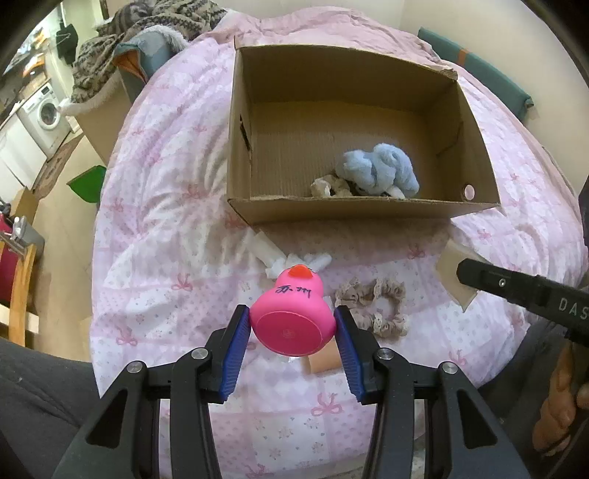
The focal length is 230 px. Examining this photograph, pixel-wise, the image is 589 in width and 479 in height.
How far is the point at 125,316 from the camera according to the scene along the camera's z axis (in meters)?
0.182

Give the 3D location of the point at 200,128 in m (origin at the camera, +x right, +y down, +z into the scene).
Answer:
(-0.149, -0.199, 0.309)

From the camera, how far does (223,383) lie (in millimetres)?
68

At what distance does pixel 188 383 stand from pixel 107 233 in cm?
29.1

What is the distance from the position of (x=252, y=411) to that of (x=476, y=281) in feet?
0.657

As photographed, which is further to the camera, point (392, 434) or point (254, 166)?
point (254, 166)

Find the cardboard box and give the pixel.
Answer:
(361, 207)

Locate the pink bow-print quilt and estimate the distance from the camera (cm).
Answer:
(176,206), 25.7 cm

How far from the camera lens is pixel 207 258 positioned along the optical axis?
21.6 cm

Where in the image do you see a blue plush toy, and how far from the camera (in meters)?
[379, 170], 0.204 meters

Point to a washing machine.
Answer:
(46, 110)

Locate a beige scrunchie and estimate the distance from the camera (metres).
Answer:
(326, 186), 0.217 metres

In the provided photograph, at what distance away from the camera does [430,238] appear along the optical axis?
0.239 m

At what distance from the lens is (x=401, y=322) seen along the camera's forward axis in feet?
0.615

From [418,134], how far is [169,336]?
416 mm

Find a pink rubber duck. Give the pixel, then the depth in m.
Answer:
[292, 316], 0.100 m

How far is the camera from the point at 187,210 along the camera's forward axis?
25.0 centimetres

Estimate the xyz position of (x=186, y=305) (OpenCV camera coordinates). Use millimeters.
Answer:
(-104, 54, 203)

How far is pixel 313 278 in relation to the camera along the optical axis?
0.396ft

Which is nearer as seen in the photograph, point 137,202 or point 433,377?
point 433,377

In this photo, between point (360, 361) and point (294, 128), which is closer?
point (360, 361)

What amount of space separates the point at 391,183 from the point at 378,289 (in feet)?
0.353

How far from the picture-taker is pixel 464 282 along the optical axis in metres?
0.126
